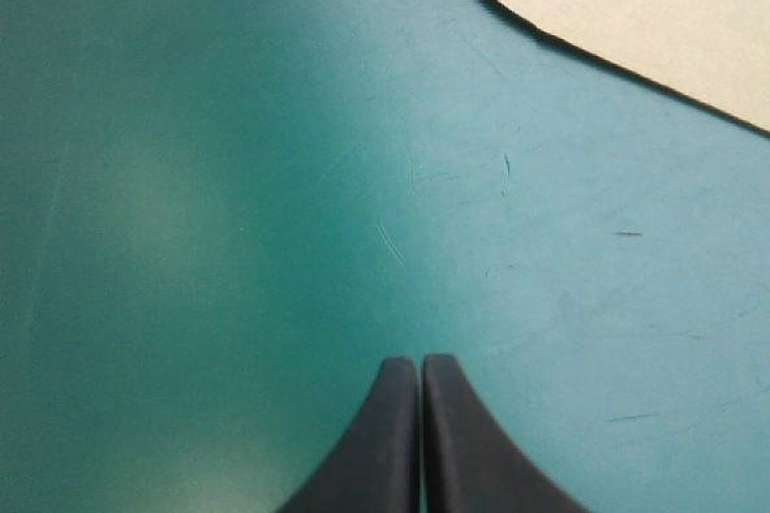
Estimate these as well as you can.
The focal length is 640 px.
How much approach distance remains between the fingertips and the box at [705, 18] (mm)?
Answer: Ignoring sideways offset, the box at [705, 18] is ahead of the fingertips along the gripper's axis by 174 mm.
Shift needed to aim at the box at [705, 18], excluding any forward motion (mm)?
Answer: To point right at the box at [705, 18], I need to shift 118 mm to the right and 61 mm up.
